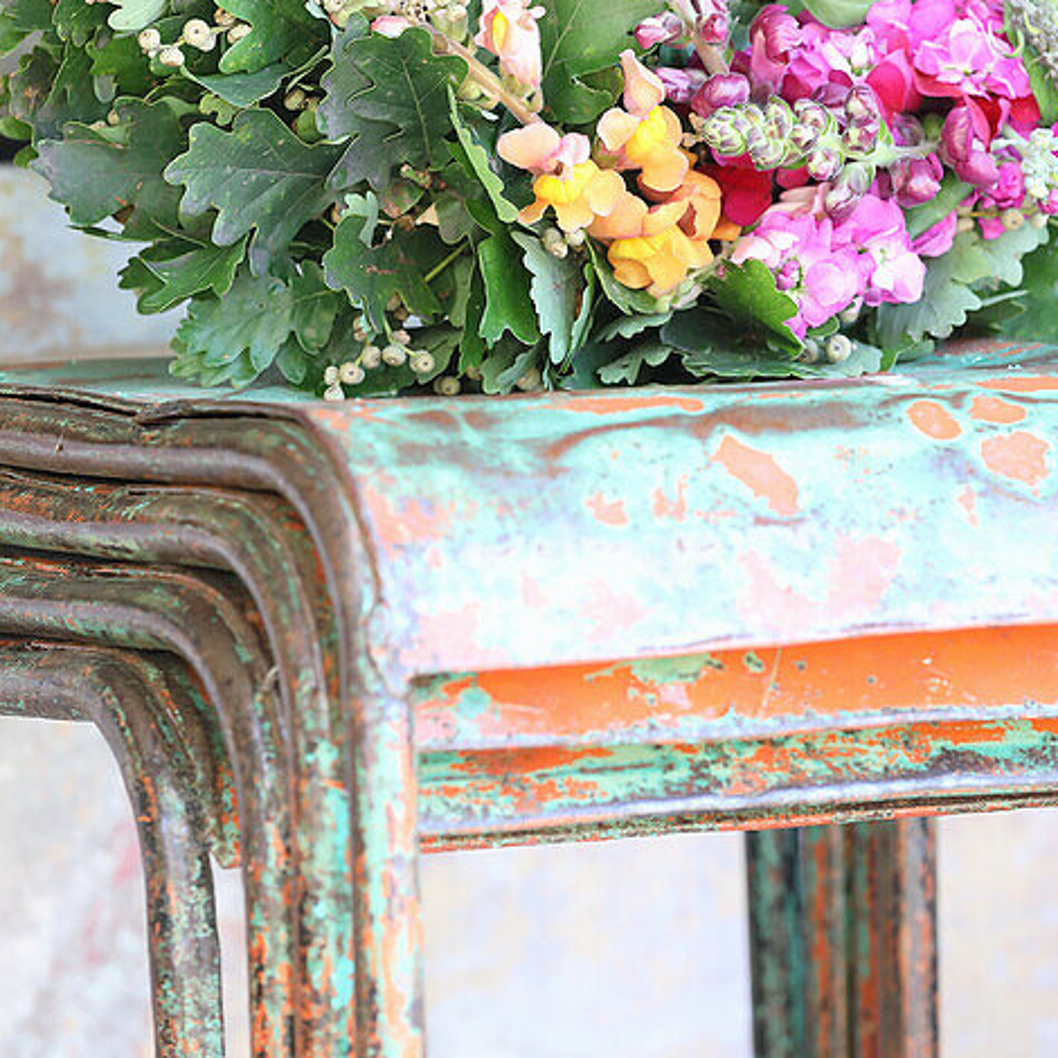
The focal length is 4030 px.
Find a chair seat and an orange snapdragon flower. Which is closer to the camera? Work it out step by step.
Chair seat: pixel (777, 496), depth ≈ 101.7 cm
Orange snapdragon flower: pixel (644, 131), depth ≈ 115.5 cm
Comparison: 101.7 < 115.5
Answer: chair seat
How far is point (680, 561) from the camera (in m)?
1.00
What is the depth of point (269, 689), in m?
1.00
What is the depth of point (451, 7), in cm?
112.5
